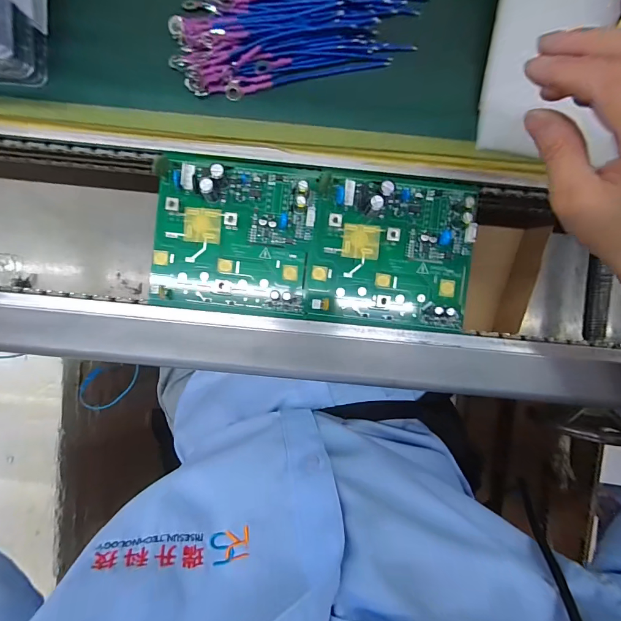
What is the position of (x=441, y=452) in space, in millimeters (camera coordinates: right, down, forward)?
(130, 142, 351)

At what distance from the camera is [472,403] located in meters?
0.713

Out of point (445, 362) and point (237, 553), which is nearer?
point (237, 553)

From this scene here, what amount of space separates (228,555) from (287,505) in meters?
0.043

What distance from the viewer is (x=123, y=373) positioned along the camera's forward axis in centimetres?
64.1

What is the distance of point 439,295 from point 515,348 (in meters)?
0.074

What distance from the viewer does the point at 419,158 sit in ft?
0.926

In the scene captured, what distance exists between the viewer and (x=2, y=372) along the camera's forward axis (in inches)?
18.77

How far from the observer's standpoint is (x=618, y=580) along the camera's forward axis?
8.24 inches

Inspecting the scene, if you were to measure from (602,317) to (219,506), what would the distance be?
405 millimetres

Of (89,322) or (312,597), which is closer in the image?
(312,597)

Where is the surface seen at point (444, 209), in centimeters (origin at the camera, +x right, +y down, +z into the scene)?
(10.9, -8.3, 29.5)

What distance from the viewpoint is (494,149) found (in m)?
0.275

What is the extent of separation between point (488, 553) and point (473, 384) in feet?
0.390

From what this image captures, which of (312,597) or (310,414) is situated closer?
(312,597)

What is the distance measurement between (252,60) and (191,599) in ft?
1.150

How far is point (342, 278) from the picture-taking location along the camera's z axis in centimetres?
29.0

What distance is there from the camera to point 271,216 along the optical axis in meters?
0.284

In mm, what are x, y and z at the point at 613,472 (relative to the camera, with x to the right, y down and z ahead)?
(497, 269, 598)

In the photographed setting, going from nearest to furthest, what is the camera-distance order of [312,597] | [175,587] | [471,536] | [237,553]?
[312,597] < [175,587] < [237,553] < [471,536]

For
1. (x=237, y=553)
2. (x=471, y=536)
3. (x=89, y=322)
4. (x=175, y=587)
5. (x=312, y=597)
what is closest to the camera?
(x=312, y=597)

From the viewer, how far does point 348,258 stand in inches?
11.42

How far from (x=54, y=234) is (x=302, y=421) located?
0.365m
